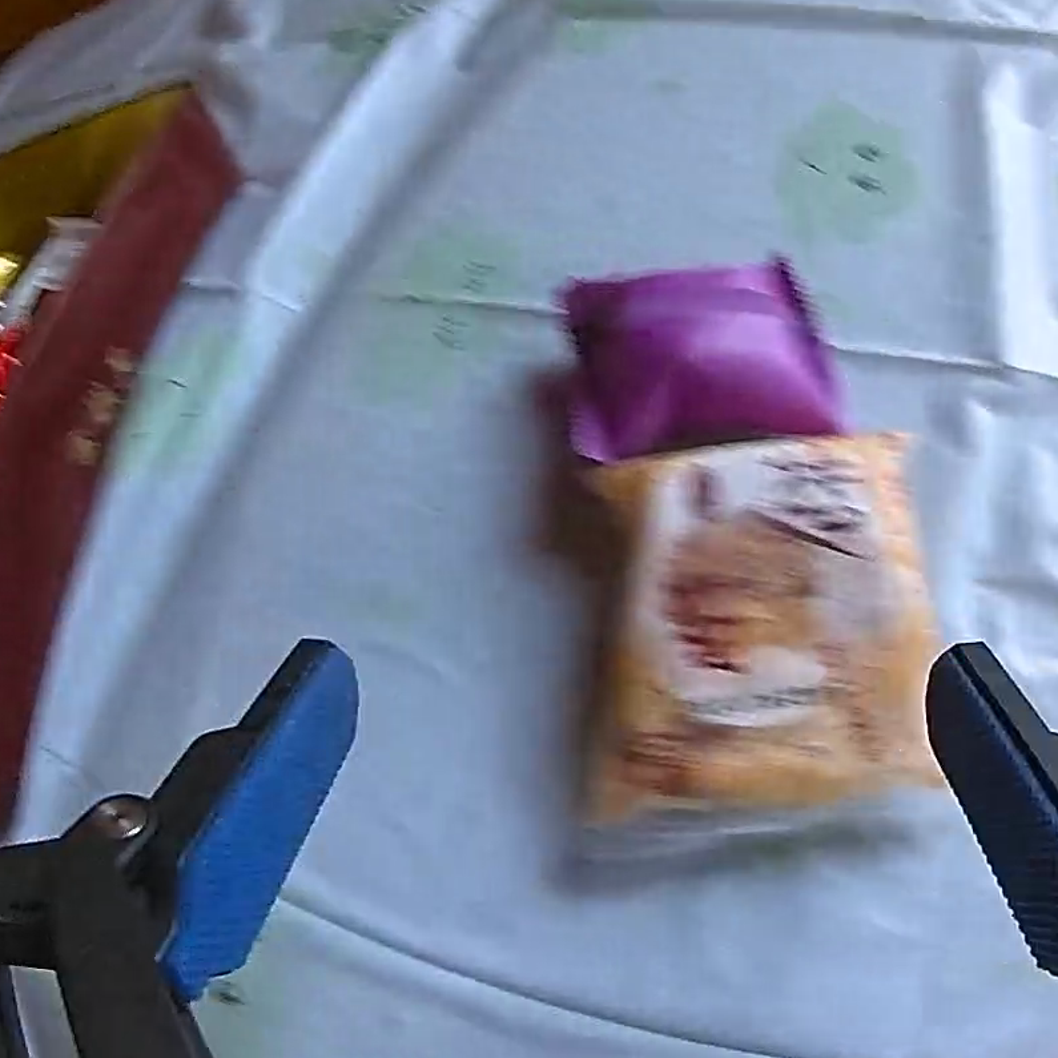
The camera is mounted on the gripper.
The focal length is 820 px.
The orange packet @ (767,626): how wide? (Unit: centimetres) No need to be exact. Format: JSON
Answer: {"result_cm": 6}
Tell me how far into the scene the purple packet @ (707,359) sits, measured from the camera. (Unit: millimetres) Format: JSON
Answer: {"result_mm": 175}
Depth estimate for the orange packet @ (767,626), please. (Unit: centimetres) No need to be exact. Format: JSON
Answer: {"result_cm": 15}
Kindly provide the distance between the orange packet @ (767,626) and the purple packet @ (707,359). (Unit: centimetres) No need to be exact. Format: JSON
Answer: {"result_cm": 6}
